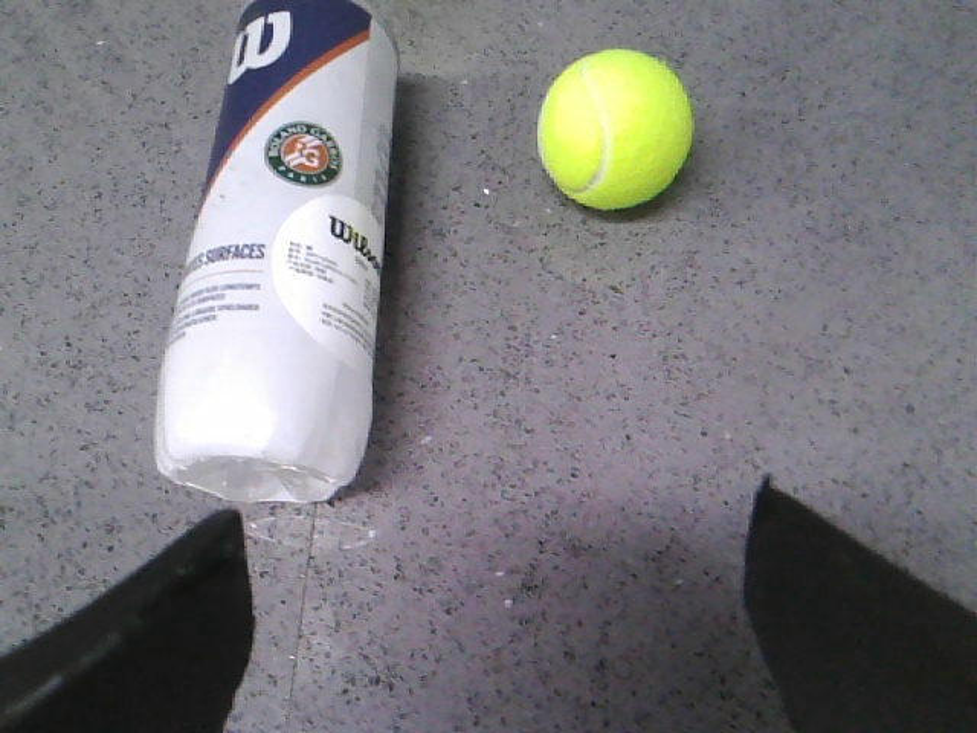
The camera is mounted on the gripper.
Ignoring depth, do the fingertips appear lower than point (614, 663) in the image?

No.

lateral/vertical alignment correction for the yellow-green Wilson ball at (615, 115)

4.9 centimetres to the right and 5.2 centimetres up, roughly.

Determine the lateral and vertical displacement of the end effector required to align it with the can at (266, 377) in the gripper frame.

In the gripper's frame, pointing the fingers straight at the can at (266, 377) calls for a shift of 7.5 centimetres to the left and 2.4 centimetres down.

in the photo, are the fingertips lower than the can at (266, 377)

Yes.

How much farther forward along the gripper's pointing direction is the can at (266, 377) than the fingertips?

12.8 centimetres or so.

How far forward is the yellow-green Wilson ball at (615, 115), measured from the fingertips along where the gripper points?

Approximately 22.2 centimetres.

